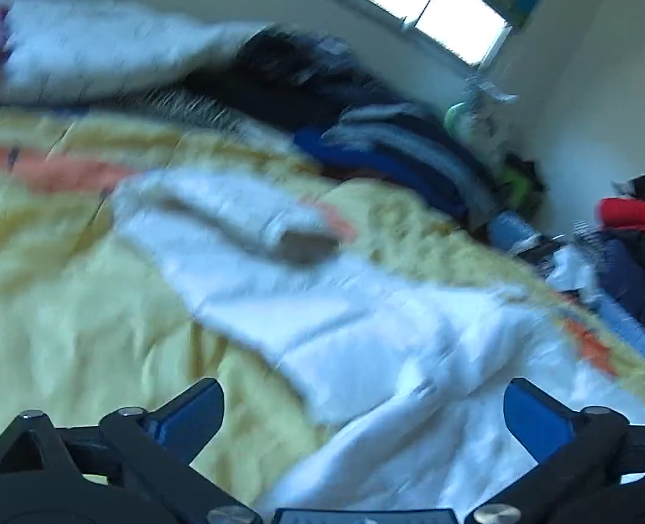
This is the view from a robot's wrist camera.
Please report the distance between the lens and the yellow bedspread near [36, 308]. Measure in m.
About 0.184 m from the camera.
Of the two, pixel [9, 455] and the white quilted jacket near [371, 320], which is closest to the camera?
Going with pixel [9, 455].
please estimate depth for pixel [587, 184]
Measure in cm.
Pixel [587, 184] sits about 219.3 cm away.
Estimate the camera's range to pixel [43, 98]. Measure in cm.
Its depth is about 44.9 cm.
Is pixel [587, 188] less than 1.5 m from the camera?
No.
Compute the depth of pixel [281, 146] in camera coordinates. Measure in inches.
It's about 26.1 in away.
